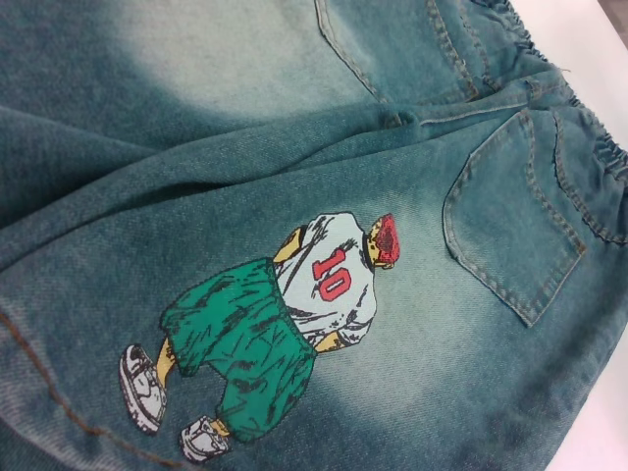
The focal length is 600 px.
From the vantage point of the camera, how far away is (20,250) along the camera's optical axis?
163 millimetres

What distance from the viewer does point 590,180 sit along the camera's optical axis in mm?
473

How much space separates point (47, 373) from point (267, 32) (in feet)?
0.669

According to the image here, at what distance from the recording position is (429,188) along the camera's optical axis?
0.316 metres

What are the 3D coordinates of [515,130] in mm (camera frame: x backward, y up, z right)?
(-400, 72, 139)

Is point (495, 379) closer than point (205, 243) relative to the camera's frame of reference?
No

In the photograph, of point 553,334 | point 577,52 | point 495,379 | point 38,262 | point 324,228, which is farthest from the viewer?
point 577,52

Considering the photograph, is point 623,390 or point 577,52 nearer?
point 623,390

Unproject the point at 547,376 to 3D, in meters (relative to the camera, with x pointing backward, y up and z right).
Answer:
(-0.332, -0.075, 0.132)

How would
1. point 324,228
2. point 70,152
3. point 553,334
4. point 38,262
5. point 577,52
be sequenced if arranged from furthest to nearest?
point 577,52 → point 553,334 → point 324,228 → point 70,152 → point 38,262

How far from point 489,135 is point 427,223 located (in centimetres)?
8.8

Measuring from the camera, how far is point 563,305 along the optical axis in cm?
38.3

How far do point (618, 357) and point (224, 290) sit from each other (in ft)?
1.011

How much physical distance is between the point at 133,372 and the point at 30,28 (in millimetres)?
130

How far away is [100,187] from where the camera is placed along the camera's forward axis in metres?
0.183

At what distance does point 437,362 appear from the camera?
0.938 feet

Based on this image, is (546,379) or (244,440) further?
(546,379)

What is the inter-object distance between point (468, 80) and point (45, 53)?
29.8 cm

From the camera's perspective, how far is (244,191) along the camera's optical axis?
22.0 centimetres

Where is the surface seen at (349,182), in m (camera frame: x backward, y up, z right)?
(-0.261, 0.025, 0.019)

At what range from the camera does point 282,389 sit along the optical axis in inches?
8.80

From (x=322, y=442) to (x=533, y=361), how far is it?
164 mm

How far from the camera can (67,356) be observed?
172 mm
